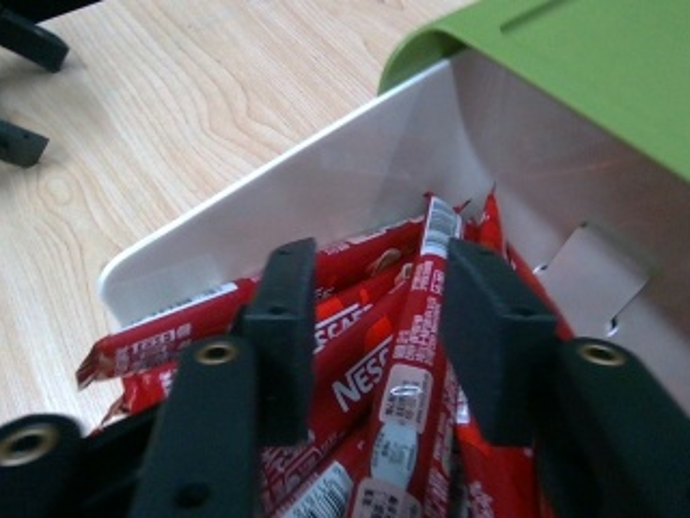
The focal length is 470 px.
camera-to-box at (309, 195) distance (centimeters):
13.3
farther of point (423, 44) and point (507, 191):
point (507, 191)
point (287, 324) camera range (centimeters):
7.0
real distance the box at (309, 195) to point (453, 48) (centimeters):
5.8
